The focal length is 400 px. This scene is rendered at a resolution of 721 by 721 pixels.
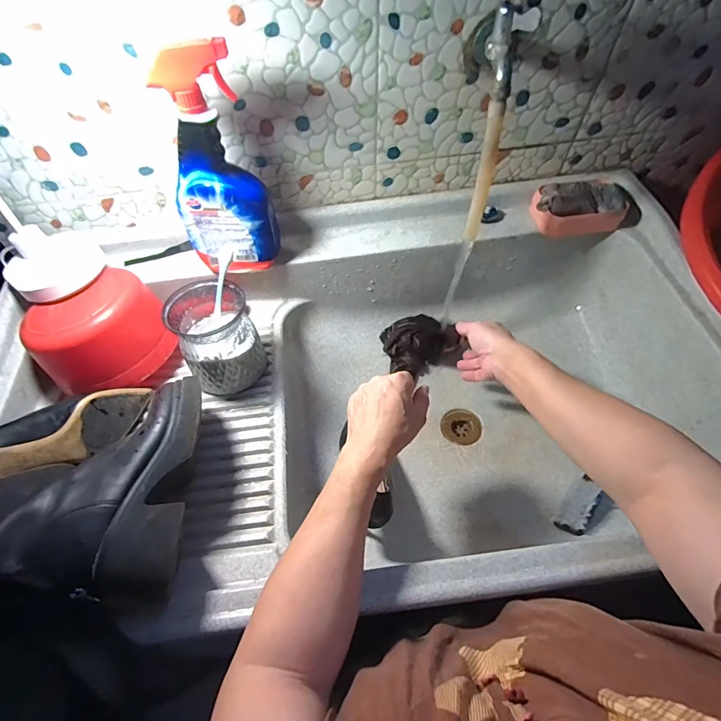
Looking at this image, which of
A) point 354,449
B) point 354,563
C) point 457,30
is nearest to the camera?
point 354,563

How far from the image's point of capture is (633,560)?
374mm

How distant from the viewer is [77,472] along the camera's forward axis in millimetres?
360

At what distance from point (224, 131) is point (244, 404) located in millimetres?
357

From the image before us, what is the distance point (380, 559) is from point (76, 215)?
2.137 feet

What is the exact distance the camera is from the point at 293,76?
0.487 metres

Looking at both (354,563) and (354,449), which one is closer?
(354,563)

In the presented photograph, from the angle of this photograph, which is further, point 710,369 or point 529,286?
point 529,286

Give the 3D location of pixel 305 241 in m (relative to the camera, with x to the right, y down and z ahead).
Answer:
(-0.088, -0.186, 0.632)

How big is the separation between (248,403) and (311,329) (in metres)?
0.215

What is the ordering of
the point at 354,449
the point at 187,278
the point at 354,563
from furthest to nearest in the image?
the point at 187,278 > the point at 354,449 > the point at 354,563

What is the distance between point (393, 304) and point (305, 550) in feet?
1.554

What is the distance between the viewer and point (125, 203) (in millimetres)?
574

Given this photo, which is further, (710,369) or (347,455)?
(710,369)

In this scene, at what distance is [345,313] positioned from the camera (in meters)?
0.707

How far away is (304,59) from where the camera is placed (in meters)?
0.476

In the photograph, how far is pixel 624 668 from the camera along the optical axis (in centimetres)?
21.7

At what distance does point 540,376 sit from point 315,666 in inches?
14.06

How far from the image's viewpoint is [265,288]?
0.629 meters

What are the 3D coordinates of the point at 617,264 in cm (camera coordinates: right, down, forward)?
(39.5, -14.6, 63.4)

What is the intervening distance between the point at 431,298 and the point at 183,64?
47.0 cm

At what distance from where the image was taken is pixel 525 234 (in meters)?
0.630

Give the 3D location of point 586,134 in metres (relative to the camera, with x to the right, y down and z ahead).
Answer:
(0.327, -0.327, 0.605)
